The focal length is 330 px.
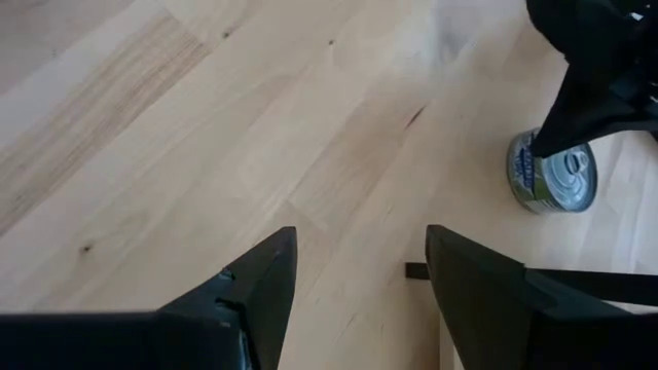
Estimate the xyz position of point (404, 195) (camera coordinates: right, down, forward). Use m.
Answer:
(0.057, 0.009, 0.249)

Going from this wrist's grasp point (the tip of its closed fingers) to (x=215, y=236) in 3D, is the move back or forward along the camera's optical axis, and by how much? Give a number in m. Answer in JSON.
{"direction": "forward", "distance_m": 0.077}

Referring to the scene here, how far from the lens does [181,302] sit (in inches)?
2.38

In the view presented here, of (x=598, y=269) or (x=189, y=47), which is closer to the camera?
(x=189, y=47)

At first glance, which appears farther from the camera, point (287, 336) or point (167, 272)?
point (287, 336)

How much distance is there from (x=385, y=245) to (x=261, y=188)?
96 mm

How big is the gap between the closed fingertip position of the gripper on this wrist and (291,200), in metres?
0.105

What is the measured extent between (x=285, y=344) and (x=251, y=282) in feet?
0.485

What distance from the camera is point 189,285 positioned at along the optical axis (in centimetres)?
17.7

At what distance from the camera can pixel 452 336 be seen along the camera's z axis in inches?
3.50

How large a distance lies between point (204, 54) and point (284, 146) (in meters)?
0.071

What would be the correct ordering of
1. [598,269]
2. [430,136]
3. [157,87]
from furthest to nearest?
[598,269] > [430,136] > [157,87]

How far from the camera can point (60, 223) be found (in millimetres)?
156

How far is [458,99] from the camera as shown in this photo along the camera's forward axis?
28.9cm

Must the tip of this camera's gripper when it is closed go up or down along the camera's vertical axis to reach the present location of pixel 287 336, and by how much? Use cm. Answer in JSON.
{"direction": "down", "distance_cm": 7.1}

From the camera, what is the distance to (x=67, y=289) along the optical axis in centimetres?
15.4

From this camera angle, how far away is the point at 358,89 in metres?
0.243

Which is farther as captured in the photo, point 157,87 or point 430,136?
point 430,136

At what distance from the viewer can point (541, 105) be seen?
34.5 centimetres

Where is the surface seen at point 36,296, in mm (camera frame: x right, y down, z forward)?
(-130, 51, 149)

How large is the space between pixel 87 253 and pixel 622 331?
19.2 cm

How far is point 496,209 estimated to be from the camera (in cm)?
29.3

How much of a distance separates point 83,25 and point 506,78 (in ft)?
1.105

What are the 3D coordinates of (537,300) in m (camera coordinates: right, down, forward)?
(0.038, 0.021, 0.061)

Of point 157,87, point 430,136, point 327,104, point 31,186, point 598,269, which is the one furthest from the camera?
point 598,269

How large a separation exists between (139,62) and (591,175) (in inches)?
14.93

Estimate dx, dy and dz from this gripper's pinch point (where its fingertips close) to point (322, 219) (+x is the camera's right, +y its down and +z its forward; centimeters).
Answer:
(-1.4, 0.5, 10.8)
